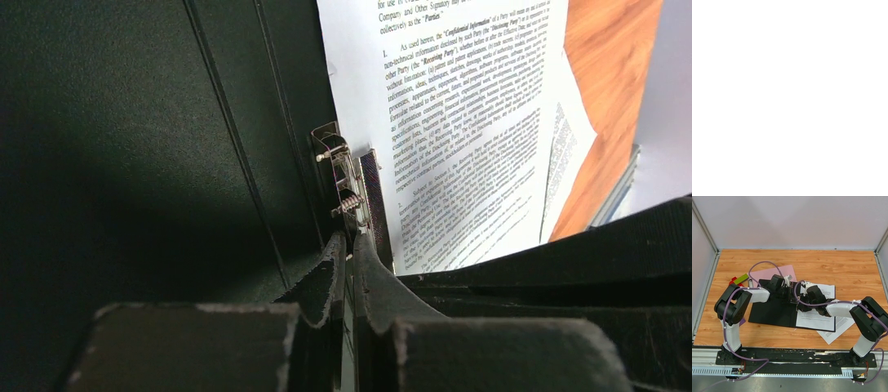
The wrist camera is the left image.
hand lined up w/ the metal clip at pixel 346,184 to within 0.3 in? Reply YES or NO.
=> NO
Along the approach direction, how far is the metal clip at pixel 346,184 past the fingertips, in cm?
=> 1.6 cm
